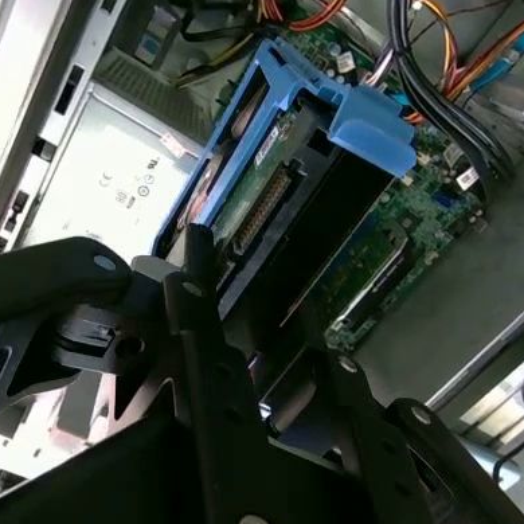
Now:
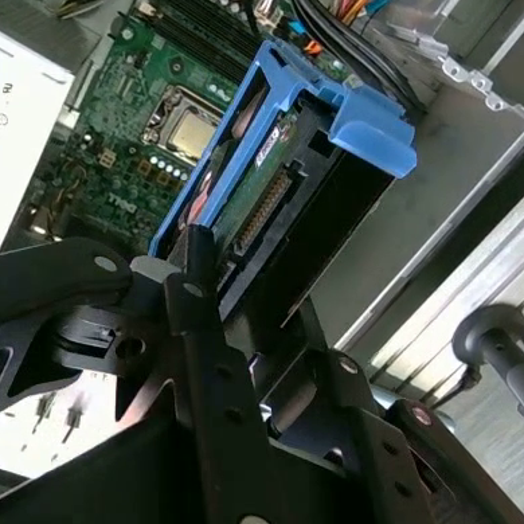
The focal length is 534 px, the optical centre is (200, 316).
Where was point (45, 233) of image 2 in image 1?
hidden
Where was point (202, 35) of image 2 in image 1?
hidden
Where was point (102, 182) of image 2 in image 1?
hidden
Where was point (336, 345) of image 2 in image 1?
[430, 400]
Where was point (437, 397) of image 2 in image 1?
[503, 442]
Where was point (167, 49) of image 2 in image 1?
hidden
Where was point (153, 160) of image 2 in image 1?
hidden
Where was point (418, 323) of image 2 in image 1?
hidden
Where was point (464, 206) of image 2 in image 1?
out of view
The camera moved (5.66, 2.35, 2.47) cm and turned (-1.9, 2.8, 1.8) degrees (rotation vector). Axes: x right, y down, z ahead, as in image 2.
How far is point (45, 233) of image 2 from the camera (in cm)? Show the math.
Same point in image 1: hidden, so can't triangulate
Depth by eye ≈ 44.9 cm
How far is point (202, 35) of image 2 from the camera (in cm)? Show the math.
Same point in image 1: hidden, so can't triangulate
Depth by eye ≈ 39.3 cm
